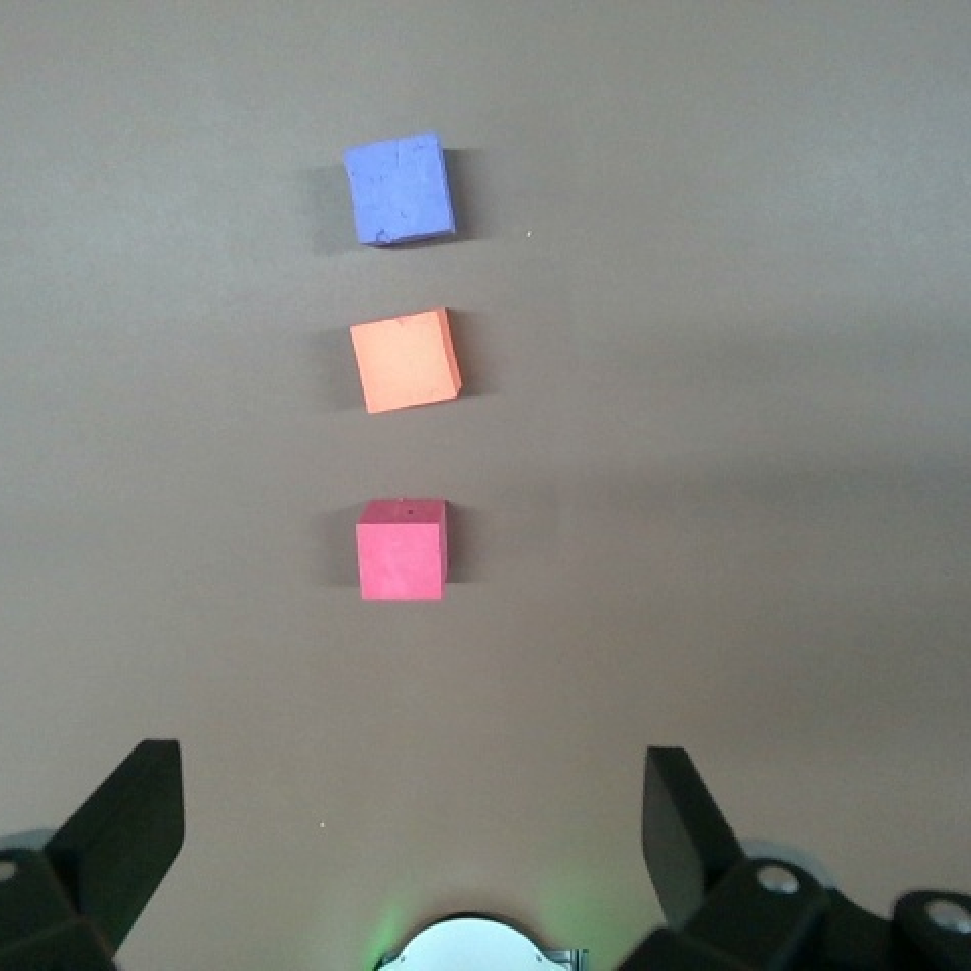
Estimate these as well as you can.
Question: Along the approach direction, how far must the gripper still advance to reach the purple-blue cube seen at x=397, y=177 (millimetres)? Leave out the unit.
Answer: 354

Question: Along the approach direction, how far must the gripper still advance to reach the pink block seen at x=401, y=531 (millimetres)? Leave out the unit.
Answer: 398

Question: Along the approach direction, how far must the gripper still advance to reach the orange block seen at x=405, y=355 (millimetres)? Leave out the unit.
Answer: 372

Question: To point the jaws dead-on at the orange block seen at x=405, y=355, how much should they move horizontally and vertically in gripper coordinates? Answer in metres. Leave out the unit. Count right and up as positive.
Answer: [-0.029, 0.123]

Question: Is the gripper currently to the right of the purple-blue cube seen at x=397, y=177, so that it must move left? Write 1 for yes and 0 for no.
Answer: 1

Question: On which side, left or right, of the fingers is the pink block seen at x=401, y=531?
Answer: left

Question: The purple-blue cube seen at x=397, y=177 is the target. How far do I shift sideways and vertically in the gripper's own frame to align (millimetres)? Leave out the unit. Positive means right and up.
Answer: [-32, 234]

